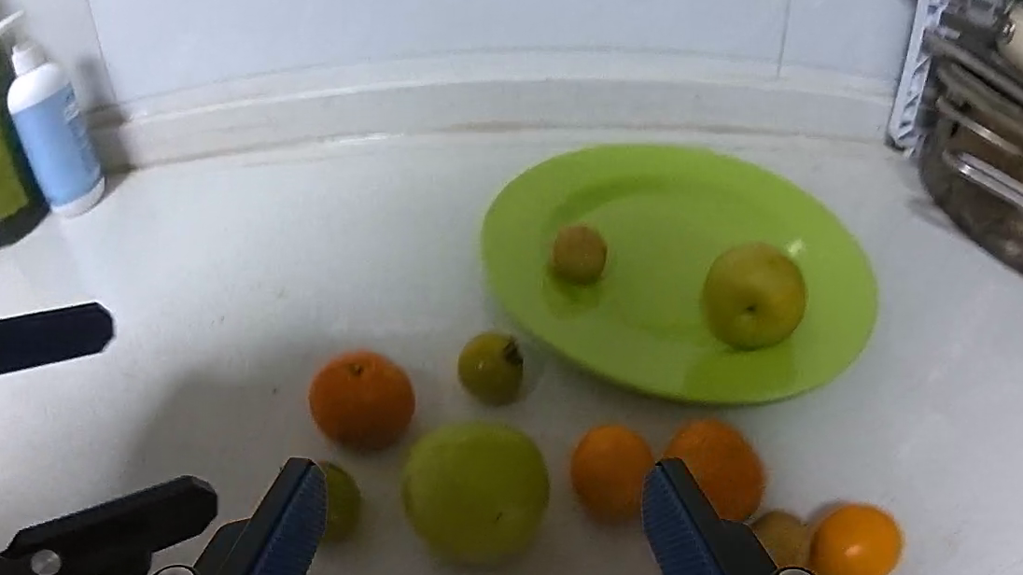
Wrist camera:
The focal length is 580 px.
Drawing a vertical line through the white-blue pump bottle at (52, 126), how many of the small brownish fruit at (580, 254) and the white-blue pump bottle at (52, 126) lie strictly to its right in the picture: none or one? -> one
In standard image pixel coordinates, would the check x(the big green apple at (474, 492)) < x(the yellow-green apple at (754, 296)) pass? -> yes
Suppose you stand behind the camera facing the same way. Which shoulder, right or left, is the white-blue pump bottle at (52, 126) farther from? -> right
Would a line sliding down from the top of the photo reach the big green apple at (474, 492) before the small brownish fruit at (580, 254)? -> no
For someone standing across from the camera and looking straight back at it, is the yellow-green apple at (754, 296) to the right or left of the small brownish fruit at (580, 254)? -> left
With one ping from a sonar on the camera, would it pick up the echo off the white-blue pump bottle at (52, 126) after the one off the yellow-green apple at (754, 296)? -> yes
